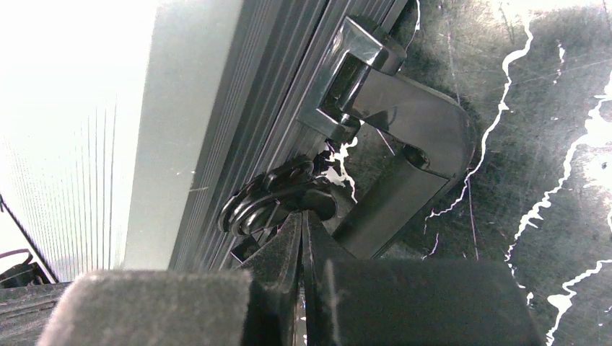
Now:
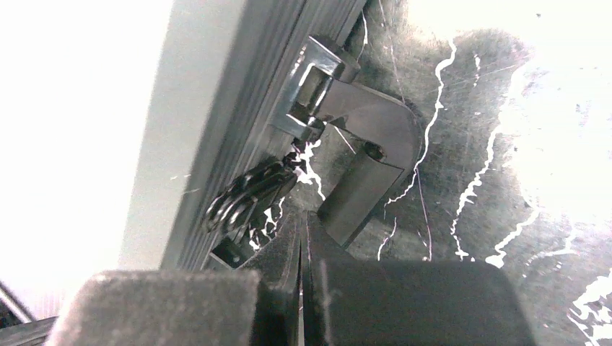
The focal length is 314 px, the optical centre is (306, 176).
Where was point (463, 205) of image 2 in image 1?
[524, 229]
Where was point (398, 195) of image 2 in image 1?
[442, 209]
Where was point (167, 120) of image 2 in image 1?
[167, 108]
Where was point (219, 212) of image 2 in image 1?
[235, 212]
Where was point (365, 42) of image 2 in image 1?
[417, 28]
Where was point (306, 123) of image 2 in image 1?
[338, 120]
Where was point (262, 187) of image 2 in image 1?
[287, 187]
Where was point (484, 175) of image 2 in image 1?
[556, 195]
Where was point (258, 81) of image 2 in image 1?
[278, 67]
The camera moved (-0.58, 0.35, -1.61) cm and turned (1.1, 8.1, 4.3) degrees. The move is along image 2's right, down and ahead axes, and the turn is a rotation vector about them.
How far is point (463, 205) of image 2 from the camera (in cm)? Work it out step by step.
Same point in image 1: (524, 229)
Lens distortion: small
With the camera's turn undone = (524, 229) rotated by (-1.1, -8.1, -4.3) degrees = (467, 217)
Shift in y = 217 - 205 = 12 px
Pixels from centre = 217 - 176 = 41 px
Depth = (focal length * move down - pixels from centre * move ahead) / shift = (314 * 0.35 - 41 * (-1.61)) / 12 = (109.9 - (-66.01)) / 12 = 175.91 / 12 = 14.7 cm
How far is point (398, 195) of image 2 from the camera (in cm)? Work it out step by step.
Same point in image 1: (442, 209)
Lens distortion: small
With the camera's turn undone = (442, 209) rotated by (-1.1, -8.1, -4.3) degrees = (394, 205)
Shift in y = 205 - 195 = 10 px
Pixels from centre = 205 - 176 = 29 px
Depth = (focal length * move down - pixels from centre * move ahead) / shift = (314 * 0.35 - 29 * (-1.61)) / 10 = (109.9 - (-46.69)) / 10 = 156.59 / 10 = 15.7 cm
